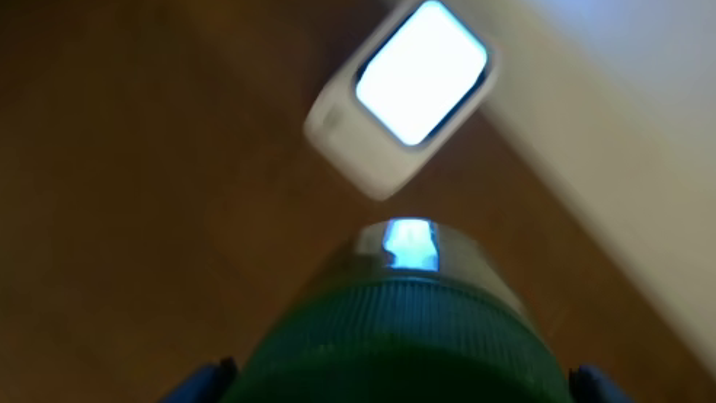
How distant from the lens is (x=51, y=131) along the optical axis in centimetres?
34.7

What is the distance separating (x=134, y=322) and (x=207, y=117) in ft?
0.524

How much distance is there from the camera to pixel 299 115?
394 millimetres

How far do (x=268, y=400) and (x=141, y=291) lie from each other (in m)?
0.308

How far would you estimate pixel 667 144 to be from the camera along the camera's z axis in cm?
30.5

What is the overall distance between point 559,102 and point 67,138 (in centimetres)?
35.9

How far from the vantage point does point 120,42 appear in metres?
0.370

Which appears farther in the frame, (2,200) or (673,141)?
(2,200)

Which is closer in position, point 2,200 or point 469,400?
point 469,400

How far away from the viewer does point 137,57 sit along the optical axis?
37.1 centimetres

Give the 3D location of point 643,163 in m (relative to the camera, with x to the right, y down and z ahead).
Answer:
(0.208, -0.028, 0.330)

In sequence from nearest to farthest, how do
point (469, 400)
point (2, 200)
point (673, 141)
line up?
point (469, 400)
point (673, 141)
point (2, 200)

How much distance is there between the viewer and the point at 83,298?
33.1 cm

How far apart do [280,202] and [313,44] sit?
0.462 ft

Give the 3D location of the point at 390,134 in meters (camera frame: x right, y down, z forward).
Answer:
(0.024, -0.047, 0.335)

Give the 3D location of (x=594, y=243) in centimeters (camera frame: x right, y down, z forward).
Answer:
(23.1, 4.1, 44.4)

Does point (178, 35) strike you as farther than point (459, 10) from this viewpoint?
Yes

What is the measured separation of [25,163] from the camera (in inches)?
13.33

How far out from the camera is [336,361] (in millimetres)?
65

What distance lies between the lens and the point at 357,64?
1.111 ft

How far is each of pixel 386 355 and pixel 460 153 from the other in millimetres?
378

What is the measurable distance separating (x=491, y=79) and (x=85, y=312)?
1.093 ft

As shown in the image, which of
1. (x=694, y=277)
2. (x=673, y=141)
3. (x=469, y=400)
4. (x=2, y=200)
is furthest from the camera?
(x=694, y=277)
